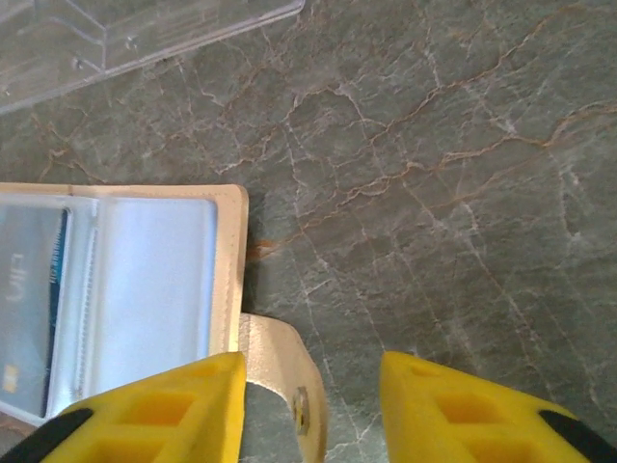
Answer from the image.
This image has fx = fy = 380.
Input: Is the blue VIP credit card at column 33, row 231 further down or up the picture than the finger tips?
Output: Up
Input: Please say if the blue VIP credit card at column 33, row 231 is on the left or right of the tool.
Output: Left
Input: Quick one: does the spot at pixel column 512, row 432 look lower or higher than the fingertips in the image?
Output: Lower
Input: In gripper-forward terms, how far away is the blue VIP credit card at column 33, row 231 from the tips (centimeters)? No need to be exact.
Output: 8 centimeters
